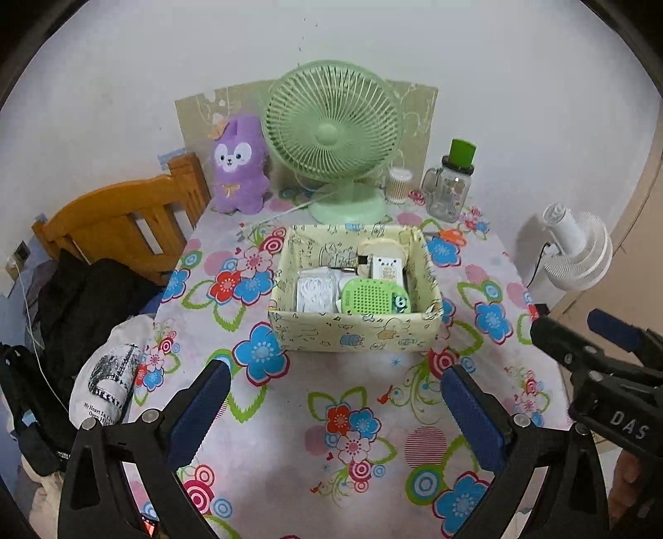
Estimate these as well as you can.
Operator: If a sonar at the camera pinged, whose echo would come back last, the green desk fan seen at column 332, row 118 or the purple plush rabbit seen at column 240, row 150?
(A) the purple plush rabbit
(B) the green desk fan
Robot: A
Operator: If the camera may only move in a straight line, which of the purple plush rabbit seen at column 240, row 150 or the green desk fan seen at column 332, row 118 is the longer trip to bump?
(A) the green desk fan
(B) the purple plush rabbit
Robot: B
